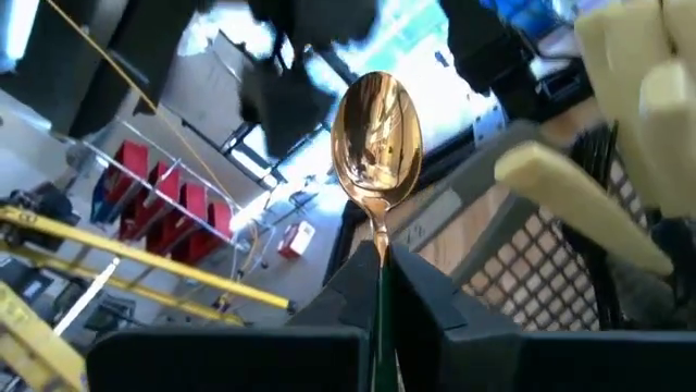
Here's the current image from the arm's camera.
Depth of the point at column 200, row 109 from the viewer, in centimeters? 355.6 cm
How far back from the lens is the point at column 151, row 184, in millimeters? 3392 mm
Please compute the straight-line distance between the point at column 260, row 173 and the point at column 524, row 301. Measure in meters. 4.062 m
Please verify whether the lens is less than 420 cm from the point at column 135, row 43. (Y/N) Y
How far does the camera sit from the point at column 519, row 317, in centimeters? 22.0 cm
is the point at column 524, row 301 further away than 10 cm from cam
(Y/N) Y
